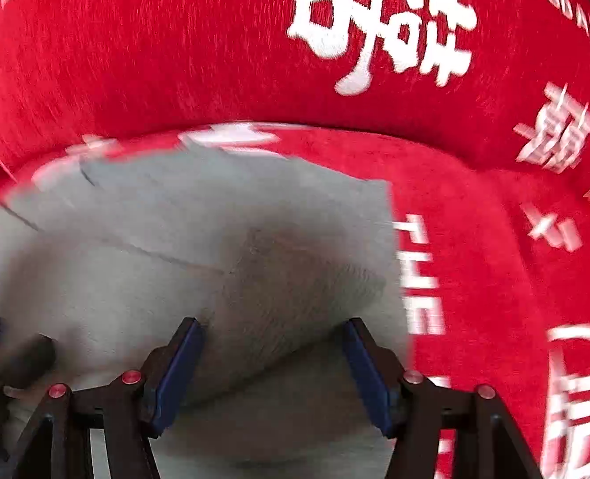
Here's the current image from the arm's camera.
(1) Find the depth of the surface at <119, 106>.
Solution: 21.8 cm
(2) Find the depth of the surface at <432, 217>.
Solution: 20.8 cm
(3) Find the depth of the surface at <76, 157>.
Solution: 25.8 cm
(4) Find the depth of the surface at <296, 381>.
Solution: 11.4 cm
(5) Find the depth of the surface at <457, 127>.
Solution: 26.2 cm
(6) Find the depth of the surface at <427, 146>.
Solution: 29.2 cm
